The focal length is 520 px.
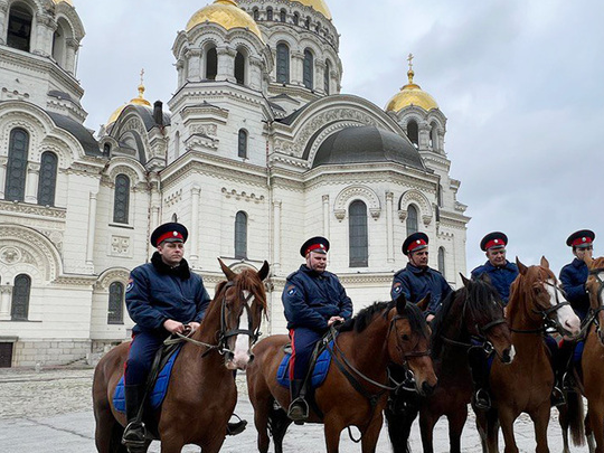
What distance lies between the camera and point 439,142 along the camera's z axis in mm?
41028

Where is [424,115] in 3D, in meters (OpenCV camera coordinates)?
(9.84, -8.86, 40.68)

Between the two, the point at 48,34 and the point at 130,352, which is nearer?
the point at 130,352

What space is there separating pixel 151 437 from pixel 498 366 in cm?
289

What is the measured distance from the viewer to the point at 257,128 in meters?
31.1

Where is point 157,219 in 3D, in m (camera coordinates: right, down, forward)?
(-7.91, -0.35, 31.03)

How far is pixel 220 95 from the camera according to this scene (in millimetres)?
30444

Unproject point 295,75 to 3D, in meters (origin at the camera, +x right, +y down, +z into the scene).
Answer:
(-0.26, -10.87, 38.34)

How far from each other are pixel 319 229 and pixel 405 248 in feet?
76.2

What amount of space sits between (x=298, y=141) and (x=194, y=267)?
10.7 metres

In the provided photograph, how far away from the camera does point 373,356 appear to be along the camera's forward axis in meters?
4.15

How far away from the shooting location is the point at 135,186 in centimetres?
3115

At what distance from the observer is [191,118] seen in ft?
97.2

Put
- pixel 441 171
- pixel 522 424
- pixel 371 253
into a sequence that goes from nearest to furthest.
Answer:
pixel 522 424 < pixel 371 253 < pixel 441 171

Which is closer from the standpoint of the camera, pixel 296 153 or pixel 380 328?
pixel 380 328

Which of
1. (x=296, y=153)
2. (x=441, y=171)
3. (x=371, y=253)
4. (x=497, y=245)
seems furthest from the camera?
(x=441, y=171)

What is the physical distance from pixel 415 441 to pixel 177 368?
4638 millimetres

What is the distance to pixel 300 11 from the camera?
129ft

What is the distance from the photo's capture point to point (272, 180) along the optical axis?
29.9 meters

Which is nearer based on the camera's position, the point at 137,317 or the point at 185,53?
the point at 137,317

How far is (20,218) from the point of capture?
26.9m

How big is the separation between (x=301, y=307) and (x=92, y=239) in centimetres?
2537

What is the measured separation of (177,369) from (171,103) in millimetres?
29896
